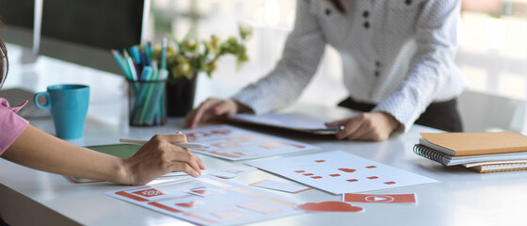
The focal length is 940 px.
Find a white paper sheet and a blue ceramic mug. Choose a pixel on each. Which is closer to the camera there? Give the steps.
White paper sheet: at (341, 171), depth: about 161.5 cm
Blue ceramic mug: at (66, 108), depth: about 181.4 cm
Depths: 161.5 < 181.4
Answer: white paper sheet
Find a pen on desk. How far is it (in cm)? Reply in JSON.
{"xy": [178, 144], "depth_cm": 158.2}
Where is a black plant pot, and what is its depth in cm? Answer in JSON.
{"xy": [181, 96], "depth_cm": 209.4}
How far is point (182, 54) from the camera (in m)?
2.08
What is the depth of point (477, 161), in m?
1.61
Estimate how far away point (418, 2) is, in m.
1.99
